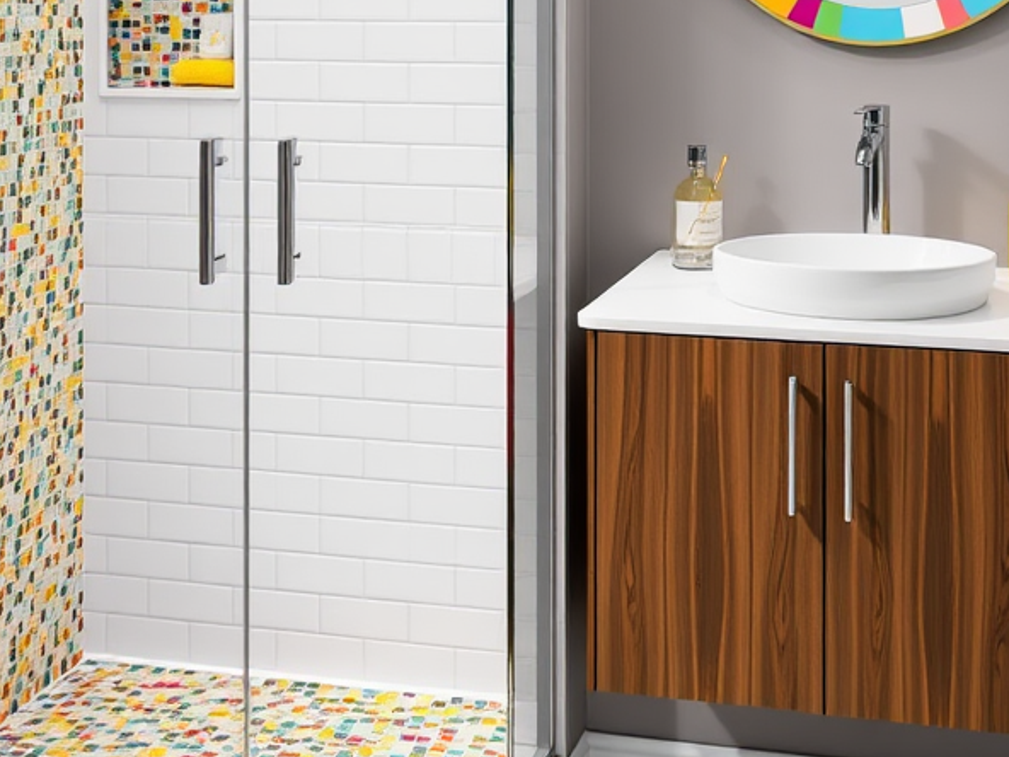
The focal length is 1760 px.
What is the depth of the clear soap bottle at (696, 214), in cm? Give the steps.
Endpoints: (703, 146), (694, 269)
Actual span ≈ 20.0 cm
Span in pixels = √((703 - 694)² + (269 - 146)²) = 123 px
Distance from the camera = focal length × actual span / span in pixels = 1760 × 20.0 / 123 = 286.2 cm
